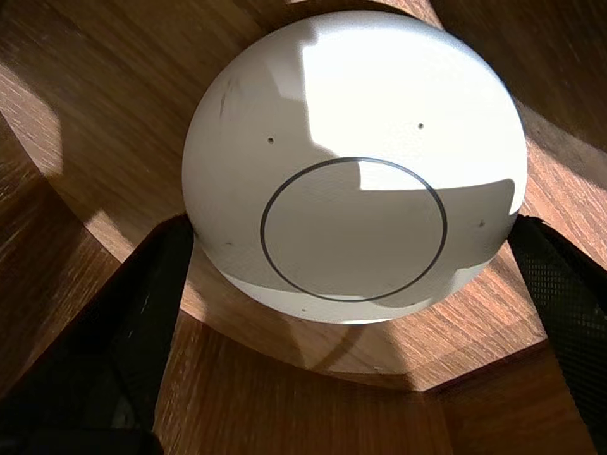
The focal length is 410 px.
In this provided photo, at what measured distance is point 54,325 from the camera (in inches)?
5.57

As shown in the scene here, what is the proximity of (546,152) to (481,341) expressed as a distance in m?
0.108

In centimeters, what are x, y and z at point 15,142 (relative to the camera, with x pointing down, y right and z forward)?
(-3.0, -10.2, 14.3)

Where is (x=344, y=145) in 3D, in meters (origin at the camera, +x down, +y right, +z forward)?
(-0.018, 0.009, 0.089)

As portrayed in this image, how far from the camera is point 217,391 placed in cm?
19.0

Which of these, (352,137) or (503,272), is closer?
(352,137)

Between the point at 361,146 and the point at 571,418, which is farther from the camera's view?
the point at 571,418

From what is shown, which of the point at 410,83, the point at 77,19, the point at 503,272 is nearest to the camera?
the point at 410,83

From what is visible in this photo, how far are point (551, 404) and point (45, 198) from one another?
237 mm

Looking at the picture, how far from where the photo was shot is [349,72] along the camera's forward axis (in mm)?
85

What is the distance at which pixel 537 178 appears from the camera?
5.79 inches

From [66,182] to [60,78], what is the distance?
0.041m

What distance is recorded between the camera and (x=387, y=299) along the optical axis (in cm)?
11.4

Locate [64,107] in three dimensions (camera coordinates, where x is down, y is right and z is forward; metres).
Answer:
(-0.040, -0.080, 0.136)

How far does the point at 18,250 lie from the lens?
13.7 centimetres

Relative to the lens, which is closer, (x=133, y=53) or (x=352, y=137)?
(x=352, y=137)

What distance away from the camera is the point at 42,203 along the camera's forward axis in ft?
0.493

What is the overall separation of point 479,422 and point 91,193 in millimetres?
216

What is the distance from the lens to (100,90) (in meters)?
0.132

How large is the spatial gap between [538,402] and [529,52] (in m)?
0.162

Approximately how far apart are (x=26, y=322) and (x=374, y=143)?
126mm

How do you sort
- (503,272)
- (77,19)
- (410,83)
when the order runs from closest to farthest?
(410,83), (77,19), (503,272)

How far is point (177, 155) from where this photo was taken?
0.478ft
